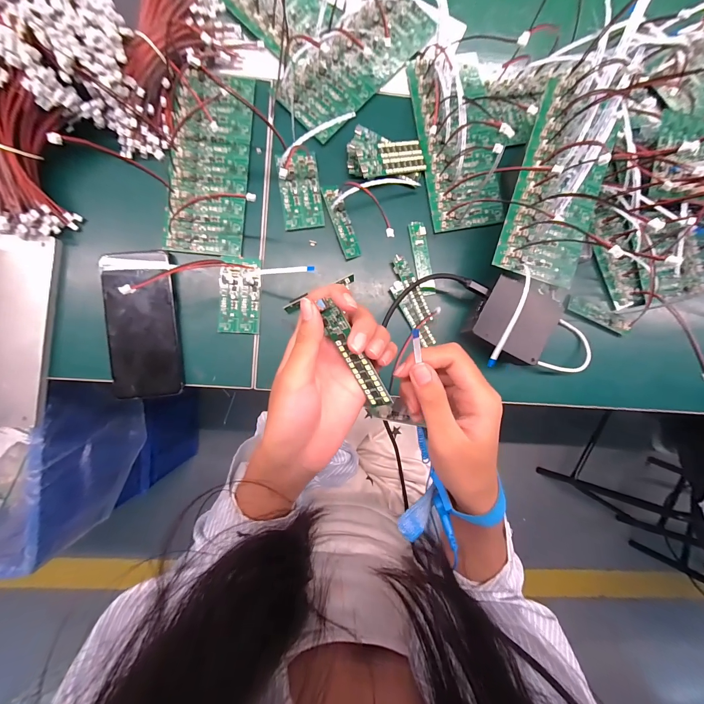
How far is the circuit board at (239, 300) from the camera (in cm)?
33.4
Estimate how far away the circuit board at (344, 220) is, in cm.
33.9
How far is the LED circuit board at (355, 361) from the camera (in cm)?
20.4
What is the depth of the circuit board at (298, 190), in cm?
33.6
